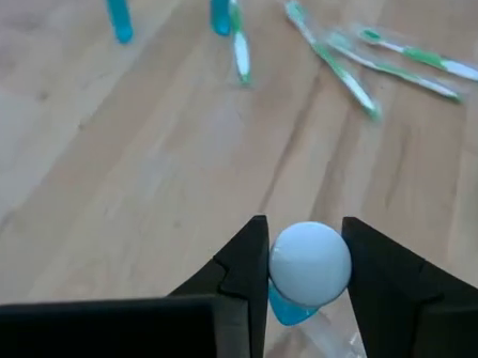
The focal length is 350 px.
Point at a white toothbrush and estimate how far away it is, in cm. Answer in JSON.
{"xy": [339, 42], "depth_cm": 43.2}
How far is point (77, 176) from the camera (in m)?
0.311
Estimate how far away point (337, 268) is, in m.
0.092
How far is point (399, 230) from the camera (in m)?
0.343
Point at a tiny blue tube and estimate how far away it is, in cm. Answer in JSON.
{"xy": [120, 27], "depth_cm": 36.4}
